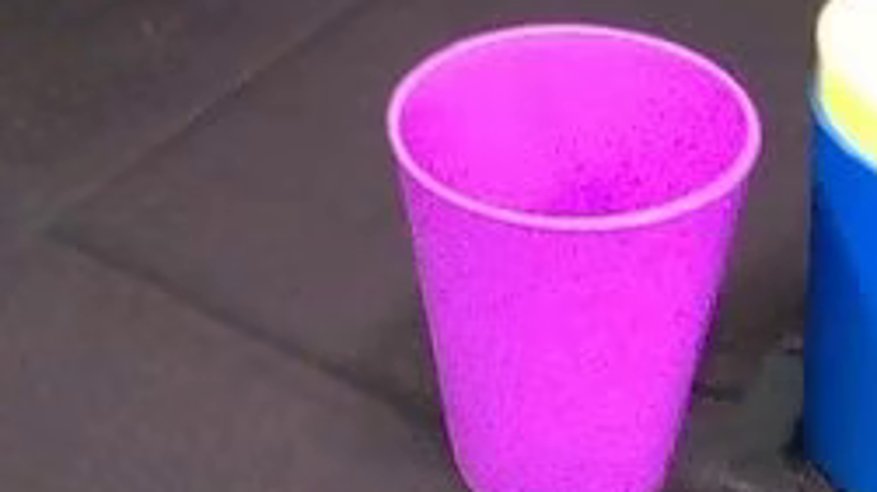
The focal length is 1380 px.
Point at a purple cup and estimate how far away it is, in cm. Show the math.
Position in the image: (571, 158)
Endpoints: (471, 488), (602, 28)
Span in the image = √((602 − 471)² + (488 − 28)²) = 478 px
Actual span ≈ 9.3 cm
Depth = focal length × actual span / span in the image = 1380 × 9.3 / 478 = 26.8 cm
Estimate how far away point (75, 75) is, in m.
0.414
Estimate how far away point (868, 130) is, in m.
0.225
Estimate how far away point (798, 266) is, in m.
0.333
